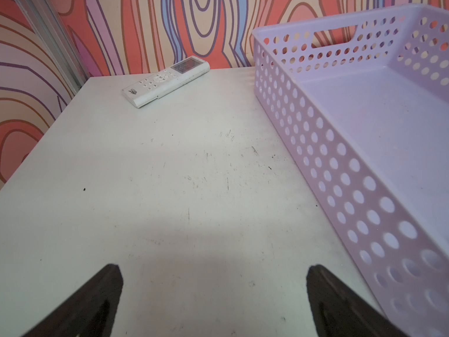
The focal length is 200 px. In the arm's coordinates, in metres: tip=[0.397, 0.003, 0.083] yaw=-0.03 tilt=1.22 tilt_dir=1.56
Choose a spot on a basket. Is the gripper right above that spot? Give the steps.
Basket: at (376, 104)
Spot straight below the gripper: (219, 305)
Gap right in the image ≈ 0.231 m
Gap up in the image ≈ 0.217 m
Image right, in the arm's axes = (cos(yaw), sin(yaw)) = (cos(-0.03), sin(-0.03)) = (1.000, -0.030)
Image up, in the arm's axes = (-sin(yaw), cos(yaw)) = (0.030, 1.000)
Move = gap right · image right + gap up · image up = 0.231 · (1.000, -0.030) + 0.217 · (0.030, 1.000) = (0.238, 0.210) m
Target = tip + move = (0.397, 0.003) + (0.238, 0.210) = (0.635, 0.213) m
Distance to move = √(0.238² + 0.210²) = 0.317 m
Lined up (within 0.02 m)? 0.317 ≥ 0.02, so no
